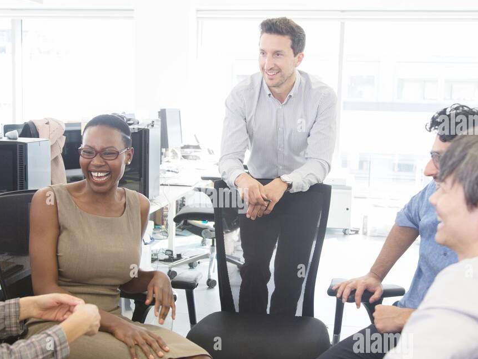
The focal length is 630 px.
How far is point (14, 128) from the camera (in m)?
4.430
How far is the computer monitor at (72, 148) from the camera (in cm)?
395.5
